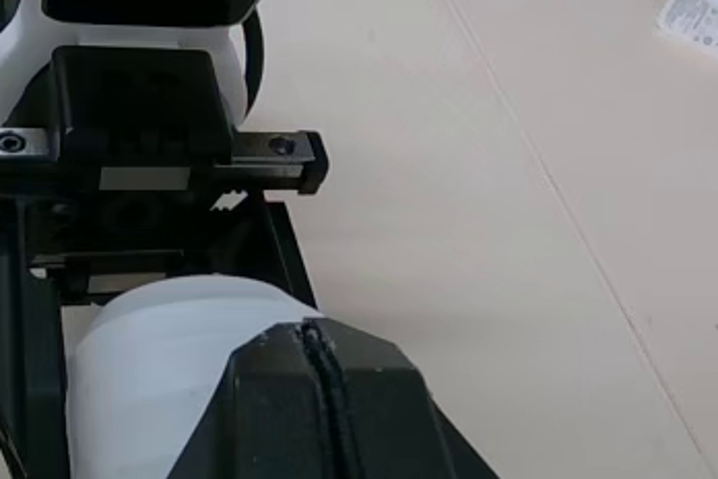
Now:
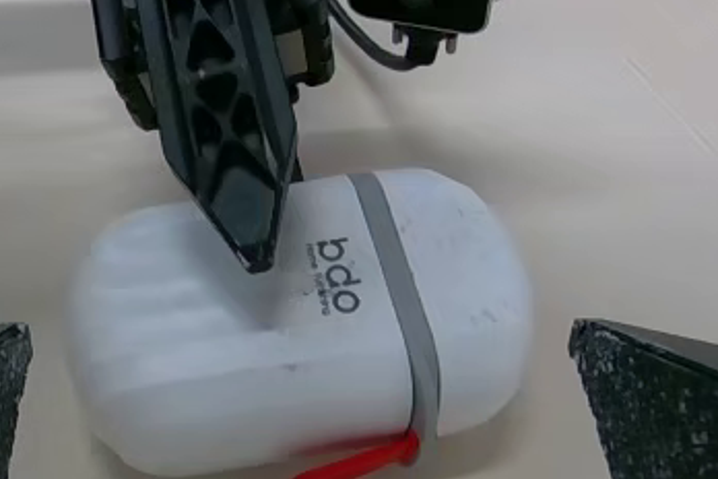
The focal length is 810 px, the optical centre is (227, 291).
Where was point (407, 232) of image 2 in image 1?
hidden
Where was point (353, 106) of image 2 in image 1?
hidden
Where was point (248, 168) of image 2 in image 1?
moved
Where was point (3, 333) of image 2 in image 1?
on the gripper
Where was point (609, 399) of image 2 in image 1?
on the gripper
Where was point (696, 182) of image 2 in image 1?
[591, 333]
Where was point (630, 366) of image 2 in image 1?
on the gripper
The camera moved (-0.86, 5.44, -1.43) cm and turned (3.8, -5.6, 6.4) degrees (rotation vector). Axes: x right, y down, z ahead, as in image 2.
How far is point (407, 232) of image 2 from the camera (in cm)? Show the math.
Match in image 1: hidden, so can't triangulate
Depth by eye ≈ 20.3 cm
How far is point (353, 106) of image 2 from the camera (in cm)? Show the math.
Match in image 1: hidden, so can't triangulate
Depth by eye ≈ 30.6 cm
